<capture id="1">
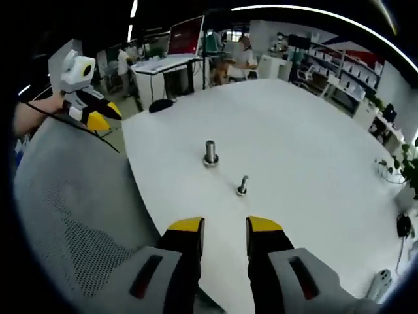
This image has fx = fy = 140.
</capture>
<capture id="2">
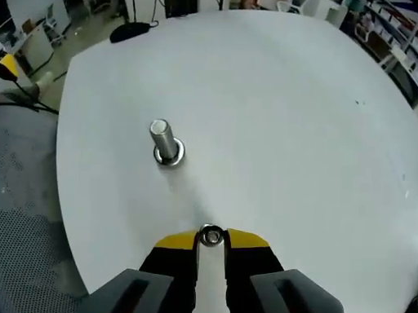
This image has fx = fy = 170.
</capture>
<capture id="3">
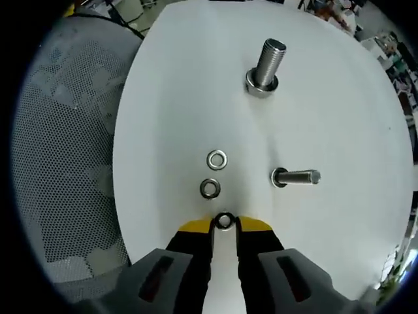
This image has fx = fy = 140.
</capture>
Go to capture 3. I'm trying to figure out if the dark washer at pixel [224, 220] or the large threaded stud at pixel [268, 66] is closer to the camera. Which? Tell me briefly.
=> The large threaded stud is closer.
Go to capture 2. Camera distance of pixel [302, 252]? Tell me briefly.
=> Its depth is about 16.5 cm.
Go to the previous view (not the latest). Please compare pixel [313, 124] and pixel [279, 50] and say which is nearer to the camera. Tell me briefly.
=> Closer: pixel [313, 124]
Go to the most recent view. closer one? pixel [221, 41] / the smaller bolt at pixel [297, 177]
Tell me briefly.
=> The smaller bolt at pixel [297, 177] sits closer.
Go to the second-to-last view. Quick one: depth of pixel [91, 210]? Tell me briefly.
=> 17.4 cm, roughly.
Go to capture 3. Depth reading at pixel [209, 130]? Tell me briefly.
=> 13.8 cm from the camera.
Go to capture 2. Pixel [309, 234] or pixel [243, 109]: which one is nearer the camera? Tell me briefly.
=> That would be pixel [309, 234].
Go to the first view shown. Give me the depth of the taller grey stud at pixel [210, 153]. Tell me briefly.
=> Estimated at 30.6 cm.
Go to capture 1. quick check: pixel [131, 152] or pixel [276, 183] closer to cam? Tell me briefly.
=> It's pixel [276, 183].
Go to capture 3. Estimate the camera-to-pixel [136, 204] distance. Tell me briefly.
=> Close to 12.7 cm.
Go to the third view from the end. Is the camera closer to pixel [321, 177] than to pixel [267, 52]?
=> yep
